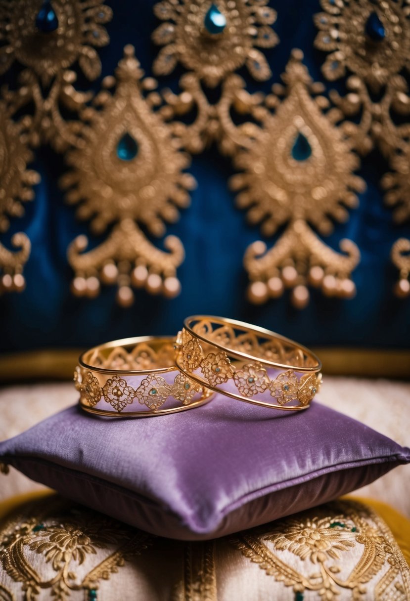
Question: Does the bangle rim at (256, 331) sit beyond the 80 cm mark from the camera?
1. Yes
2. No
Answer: 2

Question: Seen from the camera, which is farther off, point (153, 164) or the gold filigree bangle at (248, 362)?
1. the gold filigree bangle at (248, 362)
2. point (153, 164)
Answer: 2

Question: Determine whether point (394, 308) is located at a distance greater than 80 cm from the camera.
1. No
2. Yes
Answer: 1

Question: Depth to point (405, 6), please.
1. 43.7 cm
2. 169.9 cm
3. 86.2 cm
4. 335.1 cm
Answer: 1

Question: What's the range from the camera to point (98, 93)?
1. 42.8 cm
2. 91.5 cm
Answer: 1

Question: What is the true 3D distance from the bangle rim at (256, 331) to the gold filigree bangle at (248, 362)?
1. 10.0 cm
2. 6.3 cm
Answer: 2

